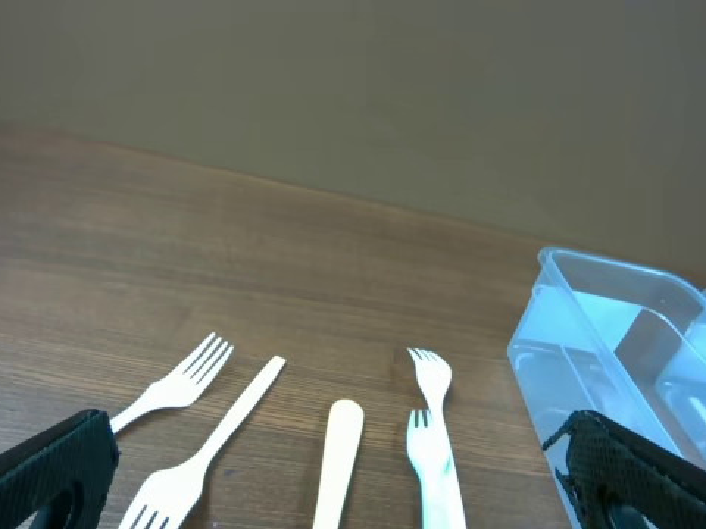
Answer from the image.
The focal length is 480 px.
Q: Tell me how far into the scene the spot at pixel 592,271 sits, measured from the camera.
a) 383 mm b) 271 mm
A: a
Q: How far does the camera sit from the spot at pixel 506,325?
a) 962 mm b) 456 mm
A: b
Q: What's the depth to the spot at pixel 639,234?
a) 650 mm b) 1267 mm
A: a
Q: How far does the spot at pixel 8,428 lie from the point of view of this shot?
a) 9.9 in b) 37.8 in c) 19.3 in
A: a
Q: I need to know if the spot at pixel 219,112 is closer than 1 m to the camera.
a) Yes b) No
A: a
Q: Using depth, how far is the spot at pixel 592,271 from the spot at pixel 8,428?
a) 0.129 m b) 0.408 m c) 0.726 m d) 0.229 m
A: b
